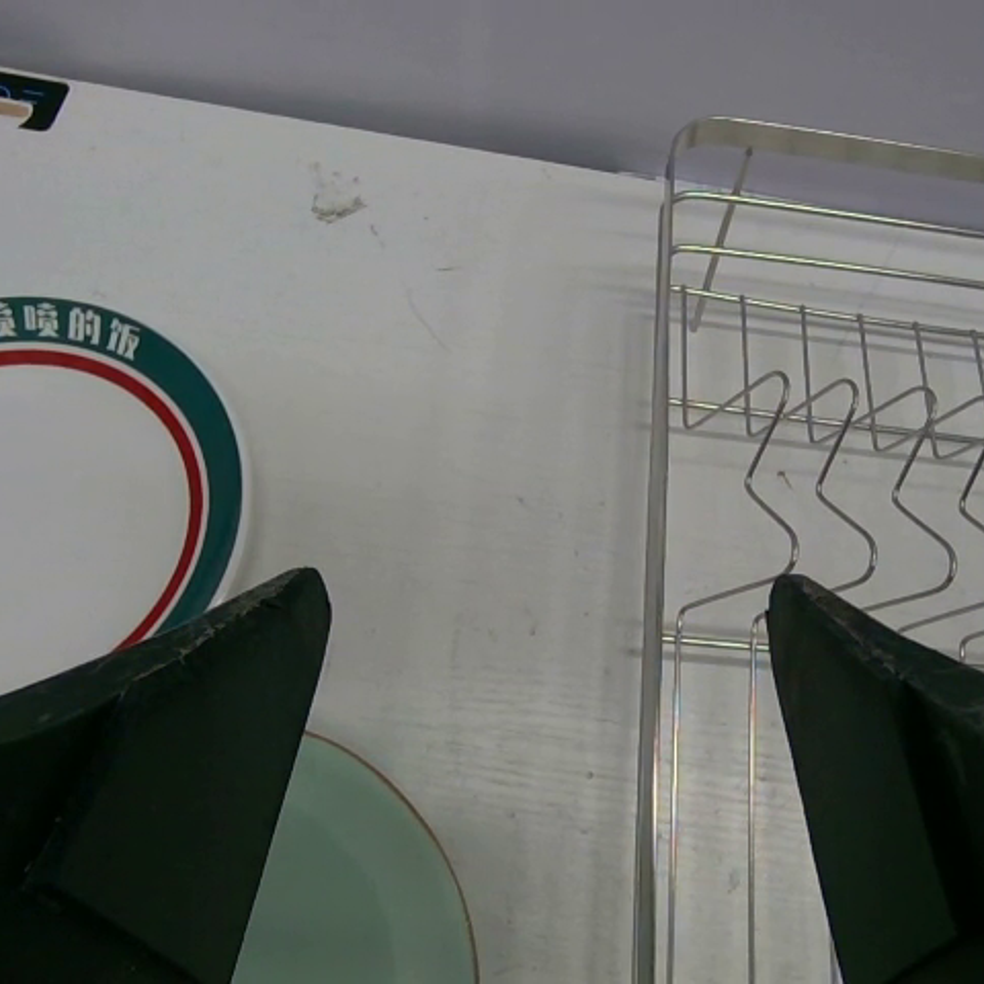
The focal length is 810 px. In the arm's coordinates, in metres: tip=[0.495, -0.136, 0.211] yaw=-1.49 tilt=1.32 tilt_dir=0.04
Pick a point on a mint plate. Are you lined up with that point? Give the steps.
Mint plate: at (363, 882)
Going straight down, the gripper lands at: (491, 740)
Gap right in the image ≈ -0.043 m
Gap up in the image ≈ -0.053 m
Image right, in the arm's axes = (cos(yaw), sin(yaw)) = (cos(-1.49), sin(-1.49)) = (0.081, -0.997)
Image up, in the arm's axes = (-sin(yaw), cos(yaw)) = (0.997, 0.081)
Move = gap right × image right + gap up × image up = -0.043 × (0.081, -0.997) + (-0.053) × (0.997, 0.081) = (-0.056, 0.039) m
New position = tip + move = (0.495, -0.136) + (-0.056, 0.039) = (0.439, -0.097) m
Distance to move = √((-0.056)² + 0.039²) = 0.068 m
Lined up (within 0.02 m)? 0.068 ≥ 0.02, so no
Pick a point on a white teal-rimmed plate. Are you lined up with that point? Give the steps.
White teal-rimmed plate: at (138, 452)
Going straight down, the gripper lands at: (491, 740)
Gap right in the image ≈ -0.155 m
Gap up in the image ≈ 0.113 m
Image right, in the arm's axes = (cos(yaw), sin(yaw)) = (cos(-1.49), sin(-1.49)) = (0.081, -0.997)
Image up, in the arm's axes = (-sin(yaw), cos(yaw)) = (0.997, 0.081)
Move = gap right × image right + gap up × image up = -0.155 × (0.081, -0.997) + 0.113 × (0.997, 0.081) = (0.100, 0.164) m
New position = tip + move = (0.495, -0.136) + (0.100, 0.164) = (0.595, 0.028) m
Distance to move = √(0.100² + 0.164²) = 0.192 m
Lined up (within 0.02 m)? 0.192 ≥ 0.02, so no
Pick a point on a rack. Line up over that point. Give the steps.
Rack: at (855, 411)
Going straight down, the gripper lands at: (491, 740)
Gap right in the image ≈ 0.175 m
Gap up in the image ≈ 0.162 m
Image right, in the arm's axes = (cos(yaw), sin(yaw)) = (cos(-1.49), sin(-1.49)) = (0.081, -0.997)
Image up, in the arm's axes = (-sin(yaw), cos(yaw)) = (0.997, 0.081)
Move = gap right × image right + gap up × image up = 0.175 × (0.081, -0.997) + 0.162 × (0.997, 0.081) = (0.176, -0.161) m
New position = tip + move = (0.495, -0.136) + (0.176, -0.161) = (0.671, -0.297) m
Distance to move = √(0.176² + (-0.161)²) = 0.239 m
Lined up before the move (within 0.02 m)? 0.239 ≥ 0.02, so no
